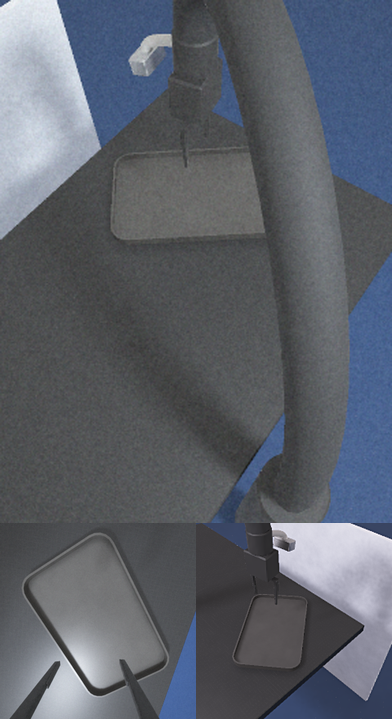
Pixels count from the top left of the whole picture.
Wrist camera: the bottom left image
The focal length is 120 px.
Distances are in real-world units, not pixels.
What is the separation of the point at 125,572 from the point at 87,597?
82 millimetres

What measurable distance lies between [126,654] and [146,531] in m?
0.23

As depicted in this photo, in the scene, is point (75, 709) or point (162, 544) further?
point (75, 709)

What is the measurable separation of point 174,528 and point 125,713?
389mm

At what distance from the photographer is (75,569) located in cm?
22.8

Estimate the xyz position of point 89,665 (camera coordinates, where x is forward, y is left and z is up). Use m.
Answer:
(0.267, 0.018, -0.095)

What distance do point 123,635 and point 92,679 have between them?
0.12 meters

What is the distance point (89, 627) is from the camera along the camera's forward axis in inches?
9.84

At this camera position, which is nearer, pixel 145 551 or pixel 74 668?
pixel 145 551

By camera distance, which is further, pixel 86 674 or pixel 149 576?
pixel 86 674

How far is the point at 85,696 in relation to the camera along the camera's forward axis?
0.943ft

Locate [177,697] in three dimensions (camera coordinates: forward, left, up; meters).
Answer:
(1.336, -0.851, -0.817)

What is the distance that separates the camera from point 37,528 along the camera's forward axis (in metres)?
0.22

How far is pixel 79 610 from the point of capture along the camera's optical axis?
9.57 inches

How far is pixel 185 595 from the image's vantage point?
0.770ft

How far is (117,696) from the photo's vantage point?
28.5cm

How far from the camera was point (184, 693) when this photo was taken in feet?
4.35
